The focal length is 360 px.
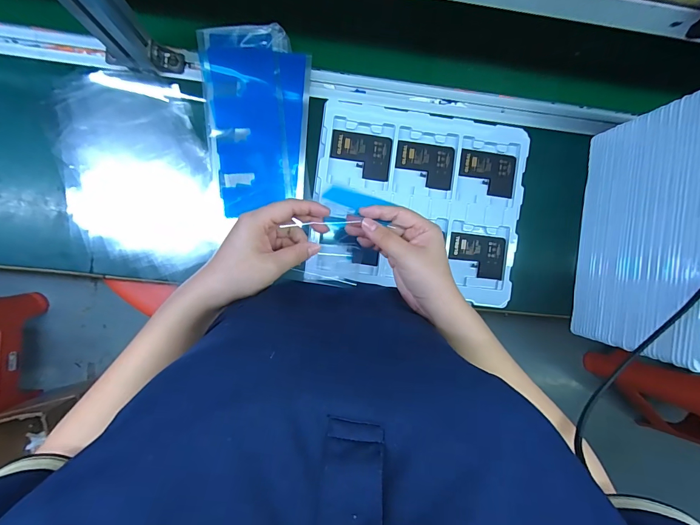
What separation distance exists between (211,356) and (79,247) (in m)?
0.43

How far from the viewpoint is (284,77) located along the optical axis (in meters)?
0.49

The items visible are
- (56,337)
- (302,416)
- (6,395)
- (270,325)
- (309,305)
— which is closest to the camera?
(302,416)

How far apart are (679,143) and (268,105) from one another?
20.52 inches

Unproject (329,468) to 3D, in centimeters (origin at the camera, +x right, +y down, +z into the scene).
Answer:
(-0.9, 9.1, 15.8)

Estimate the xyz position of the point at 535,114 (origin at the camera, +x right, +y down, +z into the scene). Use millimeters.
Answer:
(298, -238, 572)

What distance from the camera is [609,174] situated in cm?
53.0

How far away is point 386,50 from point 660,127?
0.43 m

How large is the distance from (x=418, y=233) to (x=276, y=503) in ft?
0.90

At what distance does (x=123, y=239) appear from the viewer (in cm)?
51.8

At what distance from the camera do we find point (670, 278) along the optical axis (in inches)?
16.72

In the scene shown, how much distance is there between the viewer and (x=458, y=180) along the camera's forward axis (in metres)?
0.55

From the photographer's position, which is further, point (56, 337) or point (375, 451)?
point (56, 337)

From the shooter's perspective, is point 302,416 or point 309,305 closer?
point 302,416

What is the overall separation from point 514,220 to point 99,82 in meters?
0.64

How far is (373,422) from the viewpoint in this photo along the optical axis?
177mm

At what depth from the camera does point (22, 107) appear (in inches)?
19.91

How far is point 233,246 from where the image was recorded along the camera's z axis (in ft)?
1.06

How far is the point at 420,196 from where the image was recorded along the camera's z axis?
0.55 meters

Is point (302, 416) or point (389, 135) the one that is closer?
point (302, 416)

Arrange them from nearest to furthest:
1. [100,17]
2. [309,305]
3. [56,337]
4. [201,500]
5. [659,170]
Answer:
[201,500], [309,305], [100,17], [659,170], [56,337]

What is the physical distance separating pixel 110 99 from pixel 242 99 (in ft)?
0.61

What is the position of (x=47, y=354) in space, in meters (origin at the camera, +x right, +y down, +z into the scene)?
(-0.962, 0.294, 1.135)
